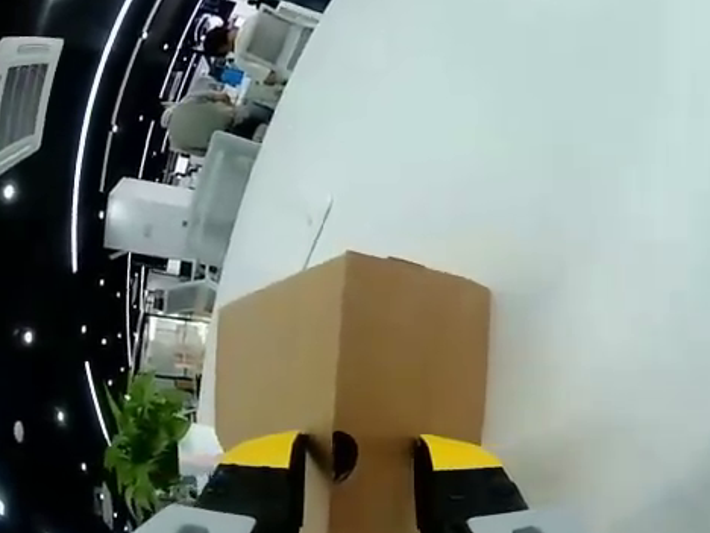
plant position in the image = x=149, y=441
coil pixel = Not in view.
